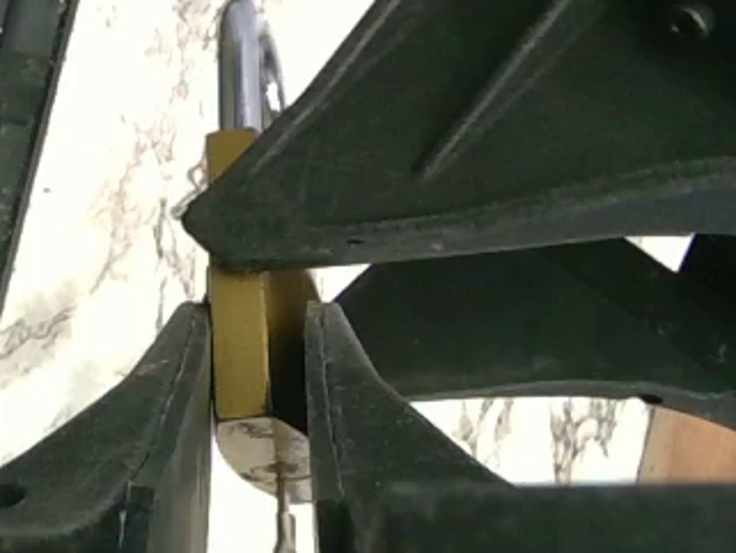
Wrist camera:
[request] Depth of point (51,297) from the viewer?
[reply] That's 42.5cm.
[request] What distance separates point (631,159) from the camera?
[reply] Maybe 13.2cm.
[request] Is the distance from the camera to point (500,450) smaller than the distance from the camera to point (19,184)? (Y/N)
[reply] N
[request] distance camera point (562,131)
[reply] Maybe 13.5cm.
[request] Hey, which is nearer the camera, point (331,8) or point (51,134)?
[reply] Point (51,134).
